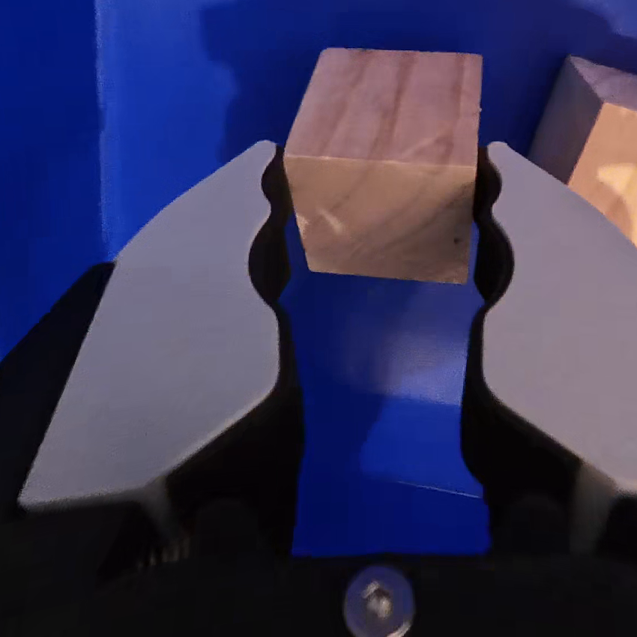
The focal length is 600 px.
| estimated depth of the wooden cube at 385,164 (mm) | 108 |
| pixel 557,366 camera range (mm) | 76 |
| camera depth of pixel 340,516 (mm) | 250 |
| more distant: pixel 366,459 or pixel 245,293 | pixel 366,459 |
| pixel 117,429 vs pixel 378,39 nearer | pixel 117,429 |
